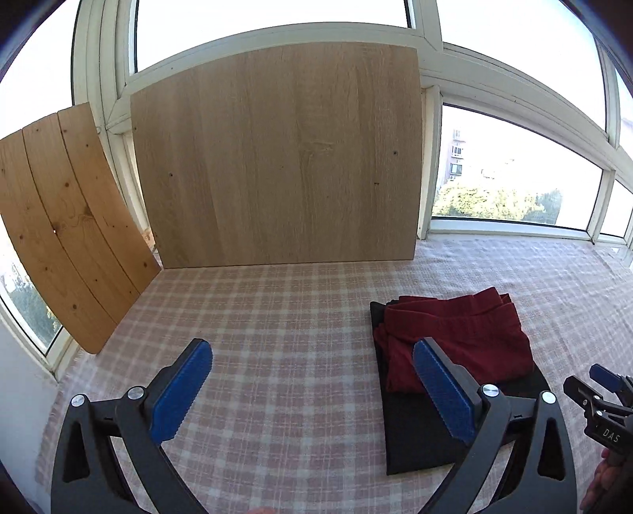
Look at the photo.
Operator: 20 cm — is the point at (308, 348) closer than that to the camera? True or false?
Robot: false
Operator: Estimate the distance that separates the point at (482, 278) and the point at (269, 377). (in centimetres)
Robot: 41.9 cm
Operator: At what distance from the camera does the point at (215, 187) appear? (in centimetres)
Robot: 39.8 cm
Operator: So how far away from us is the point at (139, 121) in this picture? (in centimetres)
Robot: 32.4 cm
Operator: How far does the point at (337, 358) lie from the point of view of this shot? (in centimetres)
Robot: 30.1 cm
Operator: What's the distance from my viewpoint to the point at (346, 321)? (in centimetres)
Robot: 35.1 cm
Operator: Given the point at (482, 278) and the point at (269, 377), return the one farther from the camera.
Robot: the point at (482, 278)
